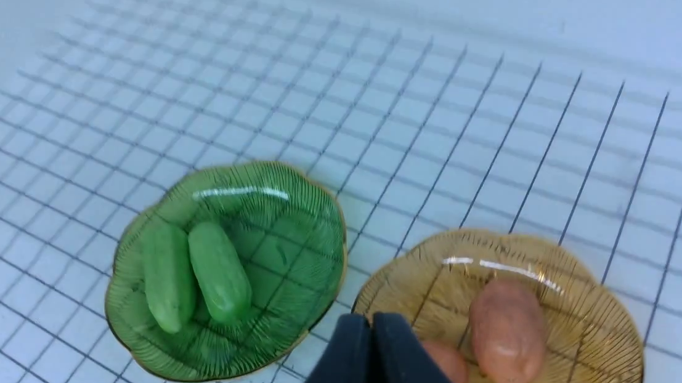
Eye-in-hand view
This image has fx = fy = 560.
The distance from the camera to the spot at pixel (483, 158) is 621 millimeters.
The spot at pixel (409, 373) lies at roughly 88 millimeters from the camera.
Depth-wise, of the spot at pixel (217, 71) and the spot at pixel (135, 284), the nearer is the spot at pixel (135, 284).
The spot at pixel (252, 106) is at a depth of 734 millimeters.
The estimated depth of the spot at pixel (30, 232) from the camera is 681 millimeters.
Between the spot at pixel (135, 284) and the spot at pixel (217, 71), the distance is 334 millimeters.
